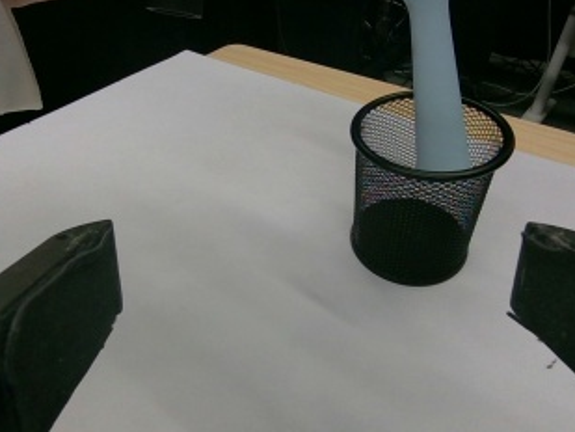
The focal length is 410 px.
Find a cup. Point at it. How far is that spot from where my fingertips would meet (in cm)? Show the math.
Where the fingertips would meet: at (310, 231), depth ≈ 11.2 cm
Cup: at (417, 203), depth ≈ 22.2 cm
Forward = object depth - fingertip depth = 22.2 - 11.2 = 11.0 cm
Right of the fingertips ≈ 6.8 cm
Down from the fingertips ≈ -0.9 cm
Distance = √(forward² + right² + down²) = √(11.0² + 6.8² + (-0.9)²) = 13.0 cm
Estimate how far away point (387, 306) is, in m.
0.261
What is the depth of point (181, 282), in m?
0.285
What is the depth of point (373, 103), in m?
0.257
